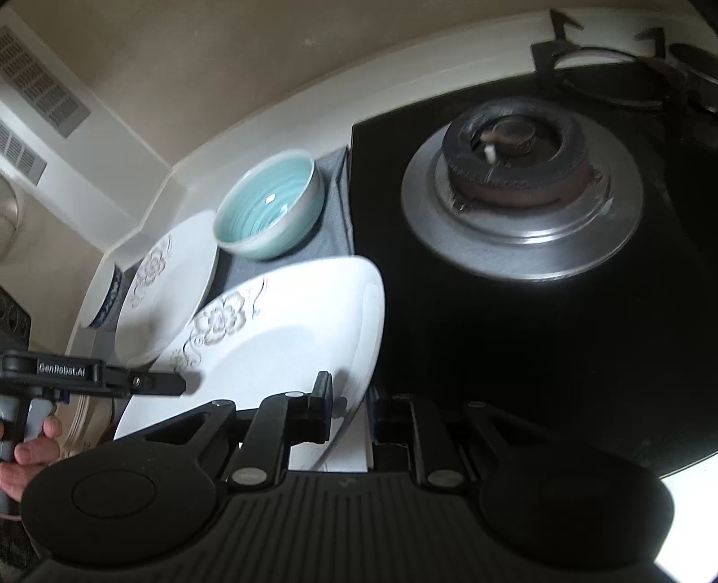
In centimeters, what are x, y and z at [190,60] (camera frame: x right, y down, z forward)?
(-23.6, -35.5, 36.1)

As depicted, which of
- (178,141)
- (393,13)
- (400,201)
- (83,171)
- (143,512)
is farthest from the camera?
(178,141)

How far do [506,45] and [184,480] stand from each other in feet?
1.693

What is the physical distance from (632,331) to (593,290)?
3.7 centimetres

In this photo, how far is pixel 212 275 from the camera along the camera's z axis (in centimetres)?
31.4

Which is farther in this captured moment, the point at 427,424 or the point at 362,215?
the point at 362,215

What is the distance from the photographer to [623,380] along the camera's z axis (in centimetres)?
13.6

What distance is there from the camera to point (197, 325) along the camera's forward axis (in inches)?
9.59

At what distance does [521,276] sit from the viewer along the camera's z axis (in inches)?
7.60

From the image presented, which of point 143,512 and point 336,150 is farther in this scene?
point 336,150

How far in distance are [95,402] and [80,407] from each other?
3.0 cm

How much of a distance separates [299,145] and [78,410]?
46.5 cm

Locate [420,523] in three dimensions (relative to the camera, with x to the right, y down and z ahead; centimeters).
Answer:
(1.1, 3.6, 4.5)

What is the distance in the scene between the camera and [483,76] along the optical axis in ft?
1.054

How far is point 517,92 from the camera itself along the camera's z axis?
27.8 centimetres

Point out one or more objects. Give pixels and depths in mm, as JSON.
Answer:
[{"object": "blue-patterned bowl", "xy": [106, 292], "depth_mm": 394}, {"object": "burner", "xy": [521, 184], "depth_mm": 187}]

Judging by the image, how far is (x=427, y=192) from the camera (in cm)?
26.3

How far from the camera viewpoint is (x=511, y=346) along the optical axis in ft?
0.591
